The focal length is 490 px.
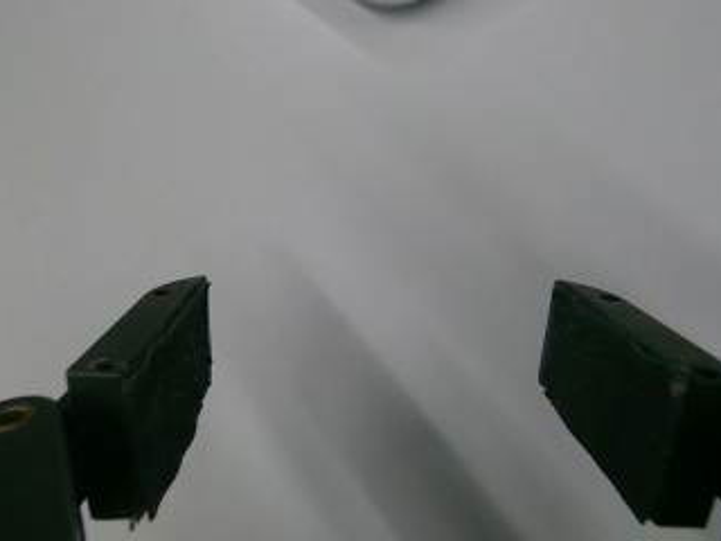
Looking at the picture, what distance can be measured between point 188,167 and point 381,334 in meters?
0.097

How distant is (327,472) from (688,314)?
101mm

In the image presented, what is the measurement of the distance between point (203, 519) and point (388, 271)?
85 millimetres

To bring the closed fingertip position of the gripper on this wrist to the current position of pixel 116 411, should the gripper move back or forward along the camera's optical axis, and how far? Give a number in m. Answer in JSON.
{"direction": "back", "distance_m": 0.055}

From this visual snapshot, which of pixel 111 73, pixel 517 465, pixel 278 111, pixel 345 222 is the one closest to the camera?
pixel 517 465

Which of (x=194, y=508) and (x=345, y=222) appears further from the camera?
(x=345, y=222)

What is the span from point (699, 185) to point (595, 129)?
33mm

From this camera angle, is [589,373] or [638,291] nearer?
[589,373]

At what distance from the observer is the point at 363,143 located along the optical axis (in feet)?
0.552

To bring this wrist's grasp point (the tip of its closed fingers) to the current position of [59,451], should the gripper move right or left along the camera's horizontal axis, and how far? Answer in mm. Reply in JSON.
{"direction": "left", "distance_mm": 34}

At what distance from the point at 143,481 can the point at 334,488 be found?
0.239 feet

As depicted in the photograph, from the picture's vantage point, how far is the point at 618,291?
0.134 meters

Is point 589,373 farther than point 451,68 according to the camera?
No

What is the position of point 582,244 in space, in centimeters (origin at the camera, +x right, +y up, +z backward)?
(6.2, 0.7, -14.1)

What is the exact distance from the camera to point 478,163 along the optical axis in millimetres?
158

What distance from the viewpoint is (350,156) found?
167 millimetres

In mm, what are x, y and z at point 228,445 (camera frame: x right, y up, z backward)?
(-37, -49, -134)

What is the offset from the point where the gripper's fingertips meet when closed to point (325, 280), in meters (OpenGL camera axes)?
(-0.012, 0.003, -0.037)

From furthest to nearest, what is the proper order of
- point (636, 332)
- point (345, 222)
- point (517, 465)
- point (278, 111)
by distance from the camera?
1. point (278, 111)
2. point (345, 222)
3. point (517, 465)
4. point (636, 332)

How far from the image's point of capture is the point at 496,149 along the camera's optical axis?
159 mm

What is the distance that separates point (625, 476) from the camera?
7.5 cm

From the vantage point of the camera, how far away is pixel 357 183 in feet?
0.532

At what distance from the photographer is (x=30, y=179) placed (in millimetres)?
189

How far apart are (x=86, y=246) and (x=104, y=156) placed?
0.040 m

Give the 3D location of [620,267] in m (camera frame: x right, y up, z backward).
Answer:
(0.070, 0.001, -0.137)

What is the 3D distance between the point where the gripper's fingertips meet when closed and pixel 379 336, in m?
0.030

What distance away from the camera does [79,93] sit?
0.205m
